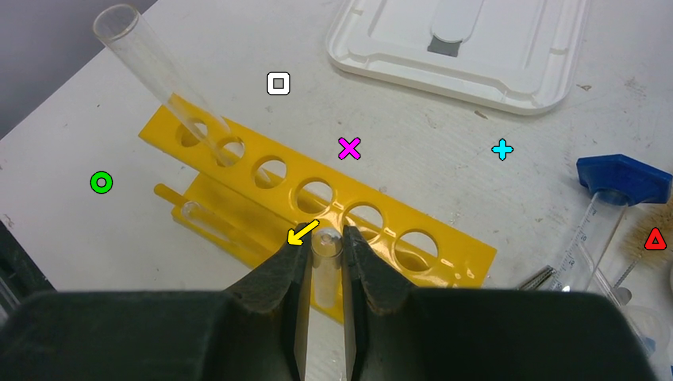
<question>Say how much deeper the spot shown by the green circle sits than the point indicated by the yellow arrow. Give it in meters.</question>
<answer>0.208</answer>
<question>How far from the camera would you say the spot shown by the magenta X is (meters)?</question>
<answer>0.305</answer>
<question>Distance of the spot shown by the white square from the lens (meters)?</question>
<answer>0.342</answer>
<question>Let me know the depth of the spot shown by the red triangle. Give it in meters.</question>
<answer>0.235</answer>
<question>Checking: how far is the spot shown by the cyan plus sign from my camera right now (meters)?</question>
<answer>0.285</answer>
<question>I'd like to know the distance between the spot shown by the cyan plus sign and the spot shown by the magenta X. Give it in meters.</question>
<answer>0.128</answer>
